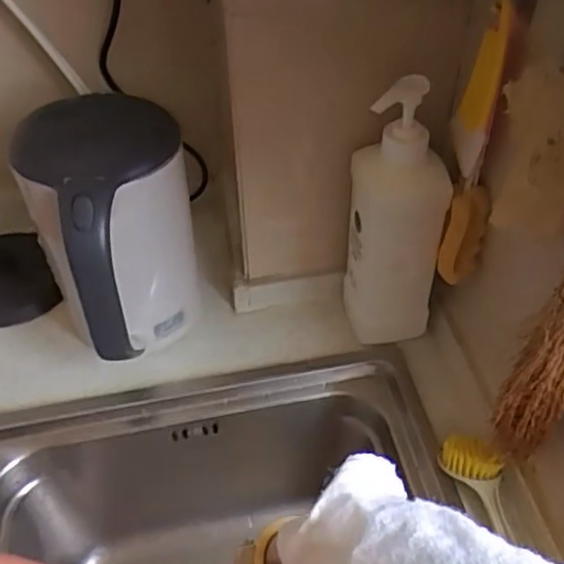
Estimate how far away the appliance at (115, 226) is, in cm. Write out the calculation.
Edge pixels: (69, 98), (165, 344)
True size ~ 24.4 cm
Apparent size = sqrt((165 - 69)**2 + (344 - 98)**2) = 264 px
Focal length ~ 640 px
Depth = focal length * true size / apparent size = 640 * 24.4 / 264 = 59.2 cm
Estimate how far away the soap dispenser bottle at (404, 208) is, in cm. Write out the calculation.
Edge pixels: (407, 75), (392, 342)
True size ~ 25.7 cm
Apparent size = sqrt((407 - 392)**2 + (342 - 75)**2) = 267 px
Depth = focal length * true size / apparent size = 640 * 25.7 / 267 = 61.6 cm
